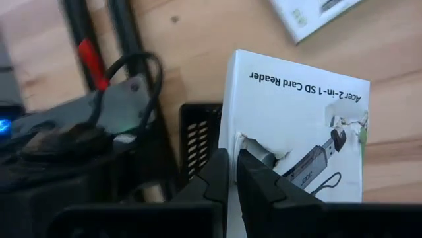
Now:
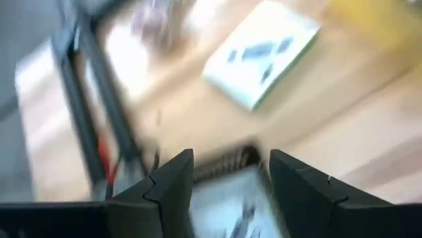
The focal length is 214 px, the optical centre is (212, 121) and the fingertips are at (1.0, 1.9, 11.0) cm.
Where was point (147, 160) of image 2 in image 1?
[151, 68]
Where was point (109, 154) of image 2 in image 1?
[105, 52]
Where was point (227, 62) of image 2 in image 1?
out of view
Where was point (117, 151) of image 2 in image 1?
[118, 50]
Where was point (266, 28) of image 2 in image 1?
out of view
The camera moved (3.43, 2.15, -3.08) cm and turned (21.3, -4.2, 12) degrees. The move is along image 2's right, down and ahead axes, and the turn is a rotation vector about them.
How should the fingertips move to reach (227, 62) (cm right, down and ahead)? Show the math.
In image 1: out of view, so can't triangulate
Depth by eye ≈ 27.3 cm
Right of the camera = (x - centre x) · depth / focal length = (227 - 212) · 27.3 / 214 = 1.9 cm
Down from the camera = (y - centre y) · depth / focal length = (62 - 121) · 27.3 / 214 = -7.5 cm
Offset = (right, down, depth) - fingertips = (1.9, -7.5, 27.3) - (1.0, 1.9, 11.0) = (0.9, -9.4, 16.3) cm
If I closed now, would that point be between the fingertips? no
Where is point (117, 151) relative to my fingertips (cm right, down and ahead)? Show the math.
In image 1: (118, 50)
Lens distortion: small
Without the rotation = (118, 50) rotated by (-21.3, 4.2, -12) degrees = (135, 150)
Parallax in x = 135 - 117 = 18 px
Pixels from centre = 135 - 212 = -77 px
Depth = (focal length · move right - pixels from centre · move ahead) / parallax = (214 · 3.43 - (-77) · (-3.08)) / 18 = (734.02 - 237.16) / 18 = 496.86 / 18 = 27.6 cm
Right of the camera = (x - centre x) · depth / focal length = (117 - 212) · 27.6 / 214 = -12.3 cm
Down from the camera = (y - centre y) · depth / focal length = (151 - 121) · 27.6 / 214 = 3.9 cm
Offset = (right, down, depth) - fingertips = (-12.3, 3.9, 27.6) - (1.0, 1.9, 11.0) = (-13.3, 2.0, 16.6) cm
If I closed now, would that point be between the fingertips? no
